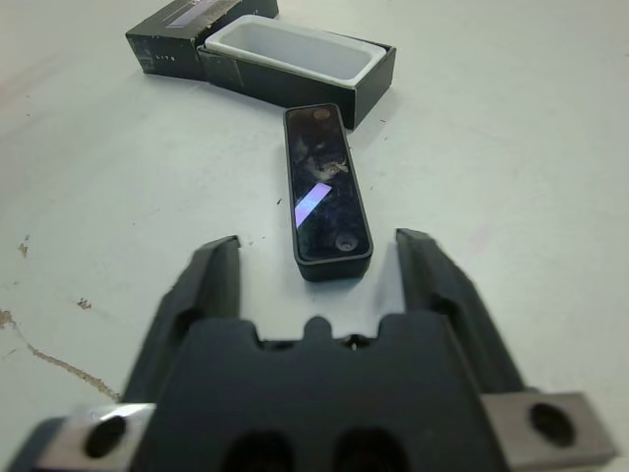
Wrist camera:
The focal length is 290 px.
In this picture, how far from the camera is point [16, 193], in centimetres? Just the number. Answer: 14.3
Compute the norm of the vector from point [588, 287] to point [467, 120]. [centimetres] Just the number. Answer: 9.9
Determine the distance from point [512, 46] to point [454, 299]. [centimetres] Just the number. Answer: 21.3
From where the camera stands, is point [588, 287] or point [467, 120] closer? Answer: point [588, 287]
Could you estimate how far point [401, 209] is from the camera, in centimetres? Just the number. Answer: 12.6
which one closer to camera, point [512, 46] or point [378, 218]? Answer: point [378, 218]
